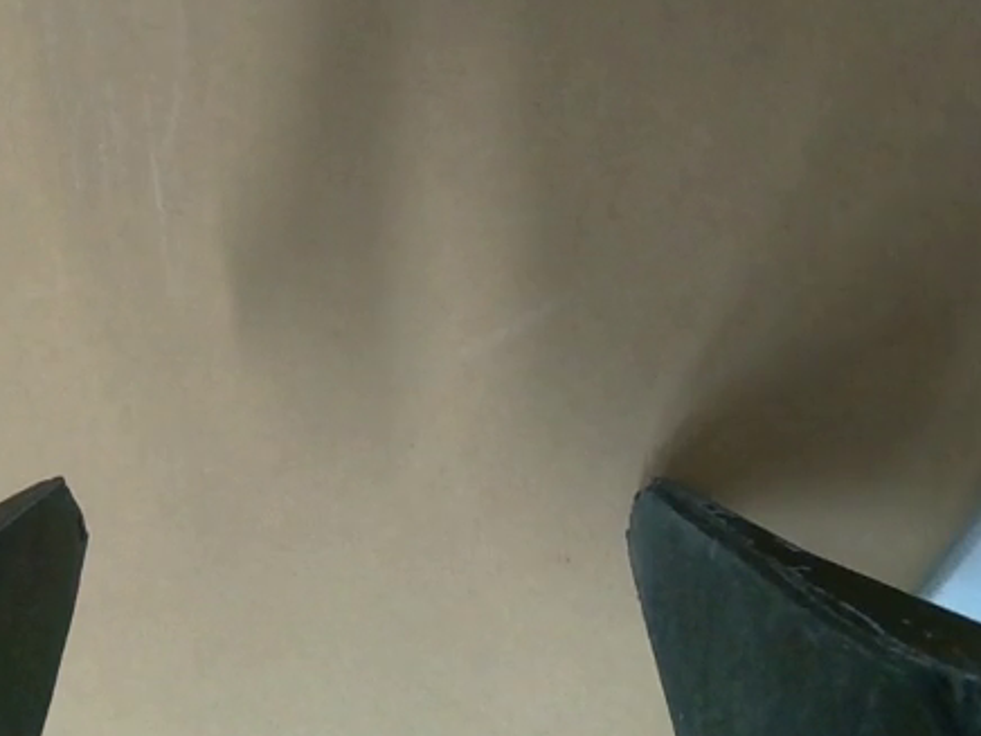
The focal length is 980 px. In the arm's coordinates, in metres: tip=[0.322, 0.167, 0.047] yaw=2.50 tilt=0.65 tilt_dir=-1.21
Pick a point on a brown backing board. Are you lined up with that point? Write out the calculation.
Brown backing board: at (340, 187)
Spot straight below the gripper: (429, 428)
Error right in the image ≈ -0.016 m
Error up in the image ≈ 0.040 m
Image right, in the arm's axes = (cos(yaw), sin(yaw)) = (cos(2.50), sin(2.50)) = (-0.801, 0.598)
Image up, in the arm's axes = (-sin(yaw), cos(yaw)) = (-0.598, -0.801)
Move = error right × image right + error up × image up = -0.016 × (-0.801, 0.598) + 0.040 × (-0.598, -0.801) = (-0.011, -0.042) m
New position = tip + move = (0.322, 0.167) + (-0.011, -0.042) = (0.311, 0.125) m
Length of the move = √((-0.011)² + (-0.042)²) = 0.043 m
Lined up (within 0.02 m)? 0.043 ≥ 0.02, so no
